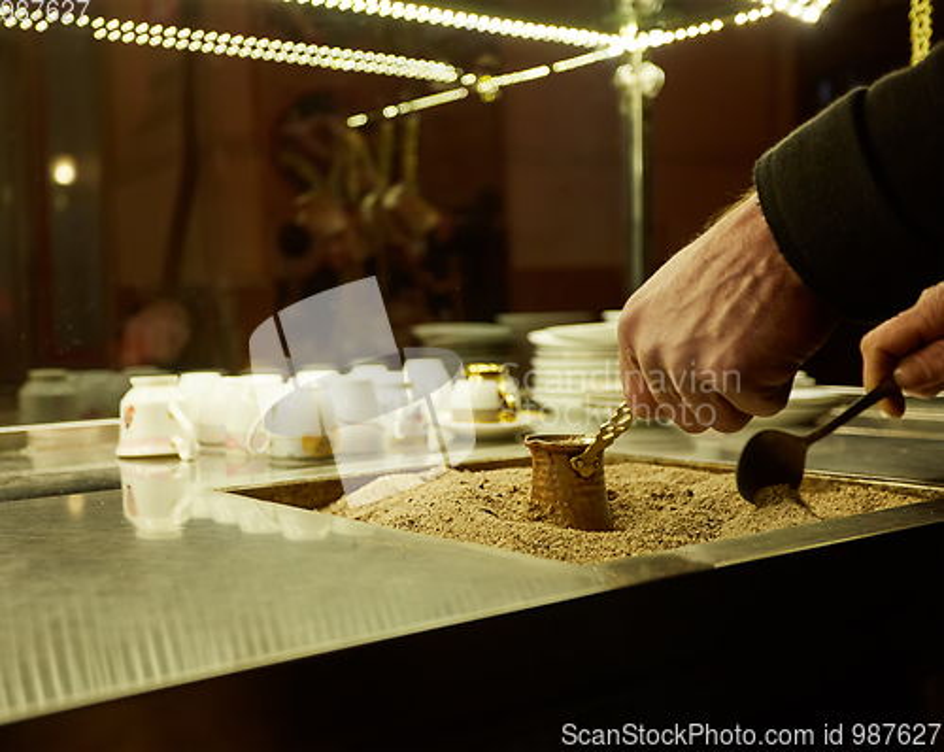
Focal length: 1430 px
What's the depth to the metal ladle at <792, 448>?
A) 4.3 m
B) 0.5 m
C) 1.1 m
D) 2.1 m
C) 1.1 m
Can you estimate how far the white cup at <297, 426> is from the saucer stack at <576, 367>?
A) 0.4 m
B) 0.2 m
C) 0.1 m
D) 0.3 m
A) 0.4 m
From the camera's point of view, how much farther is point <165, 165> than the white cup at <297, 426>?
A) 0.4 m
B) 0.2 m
A) 0.4 m
